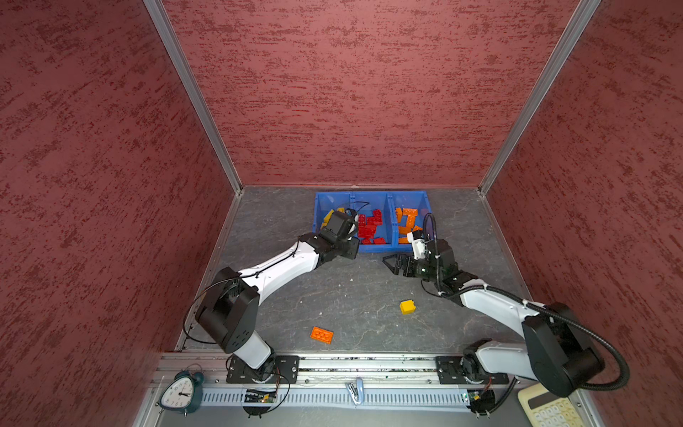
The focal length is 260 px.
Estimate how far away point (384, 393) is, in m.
0.73
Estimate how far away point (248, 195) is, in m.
1.22
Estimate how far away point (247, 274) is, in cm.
48.3
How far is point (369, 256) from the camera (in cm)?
100.8
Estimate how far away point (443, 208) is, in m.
1.17
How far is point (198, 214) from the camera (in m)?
0.99
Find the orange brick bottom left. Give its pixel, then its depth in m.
(324, 336), 0.810 m
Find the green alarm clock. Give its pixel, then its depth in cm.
(187, 385), 70.0 cm
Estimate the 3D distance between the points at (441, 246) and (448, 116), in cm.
55.9
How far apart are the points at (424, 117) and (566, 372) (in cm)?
83.7
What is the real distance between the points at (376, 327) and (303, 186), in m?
0.73
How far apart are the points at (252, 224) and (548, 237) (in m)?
1.12
